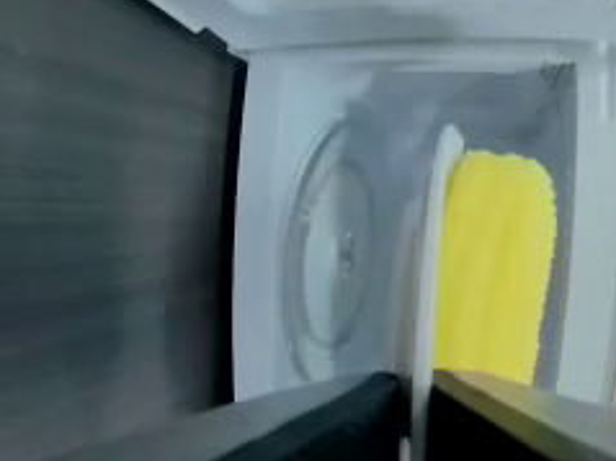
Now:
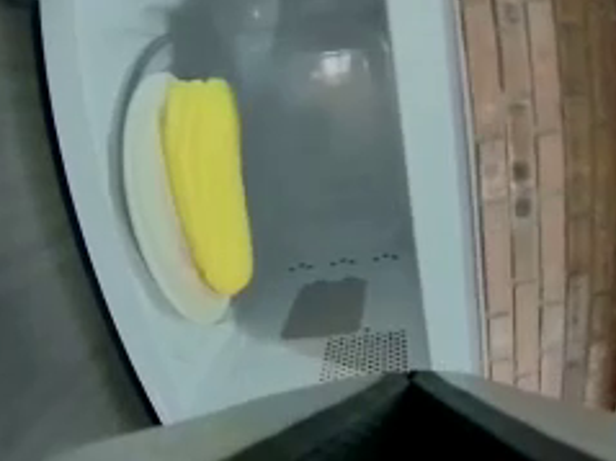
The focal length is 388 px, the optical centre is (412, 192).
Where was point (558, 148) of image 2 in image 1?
out of view
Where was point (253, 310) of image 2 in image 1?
hidden
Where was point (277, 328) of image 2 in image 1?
hidden
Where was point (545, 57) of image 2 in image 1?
out of view
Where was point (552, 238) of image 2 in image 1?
out of view
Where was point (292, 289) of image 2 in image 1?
hidden
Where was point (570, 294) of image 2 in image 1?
out of view
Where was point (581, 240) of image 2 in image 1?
out of view
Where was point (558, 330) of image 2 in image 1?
out of view
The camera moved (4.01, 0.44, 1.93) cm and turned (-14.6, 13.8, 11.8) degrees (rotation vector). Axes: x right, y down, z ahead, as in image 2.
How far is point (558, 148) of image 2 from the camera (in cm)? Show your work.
Same point in image 1: out of view, so can't triangulate
Estimated depth ≈ 71.0 cm
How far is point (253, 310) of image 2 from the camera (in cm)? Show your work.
Same point in image 1: hidden, so can't triangulate
Estimated depth ≈ 34.6 cm
